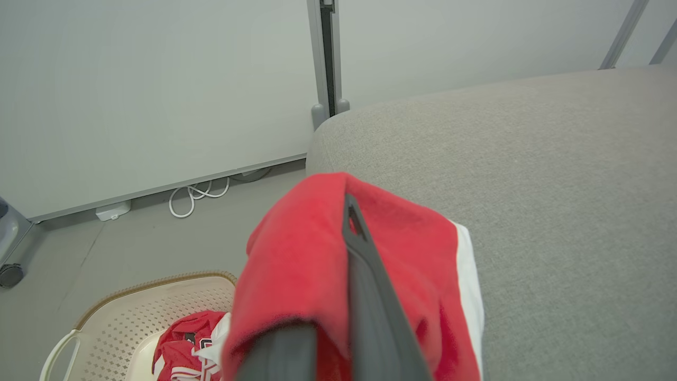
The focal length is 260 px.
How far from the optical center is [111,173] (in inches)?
28.64

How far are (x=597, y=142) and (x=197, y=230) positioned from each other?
0.893 meters

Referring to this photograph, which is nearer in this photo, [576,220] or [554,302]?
[554,302]

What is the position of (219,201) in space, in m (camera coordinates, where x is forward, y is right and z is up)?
(0.844, -0.385, -0.044)

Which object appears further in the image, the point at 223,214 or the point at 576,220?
the point at 223,214

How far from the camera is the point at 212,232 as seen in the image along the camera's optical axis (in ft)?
2.475

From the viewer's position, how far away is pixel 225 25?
1.920ft

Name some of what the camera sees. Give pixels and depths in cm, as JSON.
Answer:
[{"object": "garment", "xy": [183, 338], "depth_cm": 49.5}]

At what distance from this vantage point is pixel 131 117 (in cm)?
65.1

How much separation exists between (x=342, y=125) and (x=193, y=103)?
45.8cm

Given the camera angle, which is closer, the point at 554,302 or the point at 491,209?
the point at 554,302

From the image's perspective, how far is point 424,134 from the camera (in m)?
0.383

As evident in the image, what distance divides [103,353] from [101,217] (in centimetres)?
53.7

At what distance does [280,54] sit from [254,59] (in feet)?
0.221

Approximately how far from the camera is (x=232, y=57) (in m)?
0.633

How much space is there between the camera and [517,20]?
2.462 feet

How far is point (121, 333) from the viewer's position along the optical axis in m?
0.473

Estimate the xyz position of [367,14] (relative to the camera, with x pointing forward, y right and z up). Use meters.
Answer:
(0.651, 0.078, 0.443)
